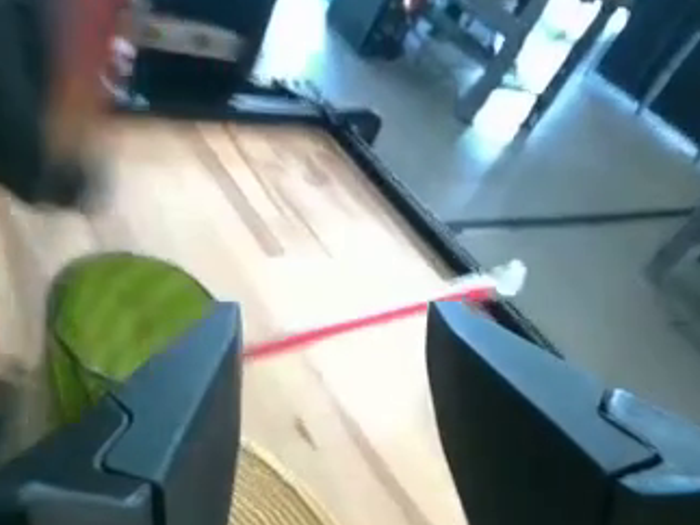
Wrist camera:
How far does the cup at pixel (126, 322) lie from the point of view of this shot? Roughly is fine. around 37 cm
To grab the cup at pixel (126, 322), do I steer left or right? left
